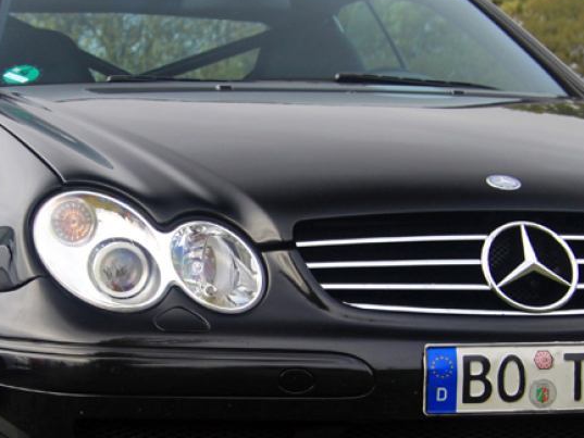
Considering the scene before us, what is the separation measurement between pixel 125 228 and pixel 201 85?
1.02m

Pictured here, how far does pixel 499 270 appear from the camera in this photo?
2.65m

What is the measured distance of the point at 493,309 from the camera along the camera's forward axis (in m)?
2.62

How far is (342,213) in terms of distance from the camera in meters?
2.67

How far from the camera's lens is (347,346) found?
8.32 feet

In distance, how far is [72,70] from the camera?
3.68 meters

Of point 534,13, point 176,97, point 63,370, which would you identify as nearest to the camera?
point 63,370

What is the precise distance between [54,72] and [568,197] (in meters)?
1.46

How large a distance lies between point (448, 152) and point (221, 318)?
0.65 meters

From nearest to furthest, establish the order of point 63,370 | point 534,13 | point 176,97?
point 63,370, point 176,97, point 534,13

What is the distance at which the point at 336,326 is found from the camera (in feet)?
8.36

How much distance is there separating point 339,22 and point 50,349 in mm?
1832

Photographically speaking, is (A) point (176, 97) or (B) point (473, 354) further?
(A) point (176, 97)

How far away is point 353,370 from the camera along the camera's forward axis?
2523mm

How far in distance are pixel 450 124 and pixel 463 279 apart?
25.4 inches

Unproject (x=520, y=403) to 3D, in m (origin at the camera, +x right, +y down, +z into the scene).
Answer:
(0.40, 0.32, 2.56)

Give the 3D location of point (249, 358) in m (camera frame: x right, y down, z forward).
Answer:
(-0.07, 0.24, 2.51)

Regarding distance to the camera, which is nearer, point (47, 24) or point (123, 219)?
point (123, 219)

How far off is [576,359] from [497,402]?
0.16m

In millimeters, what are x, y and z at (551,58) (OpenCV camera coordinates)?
(756, -468, 4243)

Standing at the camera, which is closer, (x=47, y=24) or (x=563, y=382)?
(x=563, y=382)

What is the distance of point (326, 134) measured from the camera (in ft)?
9.86

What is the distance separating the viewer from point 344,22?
4116 millimetres
